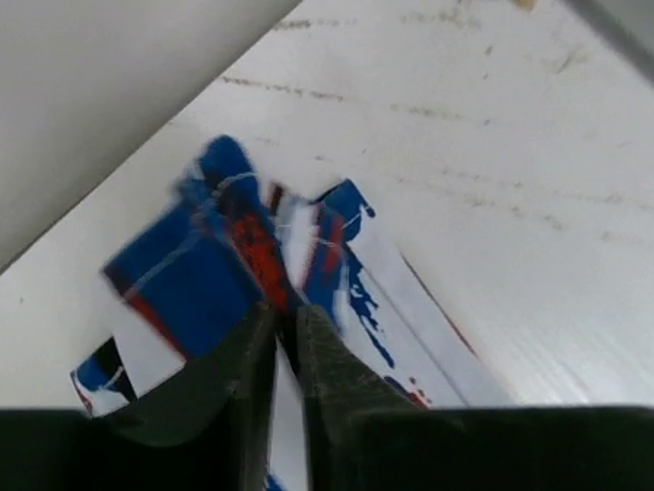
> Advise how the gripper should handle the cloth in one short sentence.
Pinch it gently and lift slowly so that it doesn't slip or snag.
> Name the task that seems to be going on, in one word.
Grasping
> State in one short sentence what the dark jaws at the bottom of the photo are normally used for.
They are used for grasping and holding objects.
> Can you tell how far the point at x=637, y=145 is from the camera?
The estimated depth of the point at x=637, y=145 from the camera is 23.3 cm.
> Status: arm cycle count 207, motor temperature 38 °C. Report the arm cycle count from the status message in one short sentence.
The arm cycle count is 207.
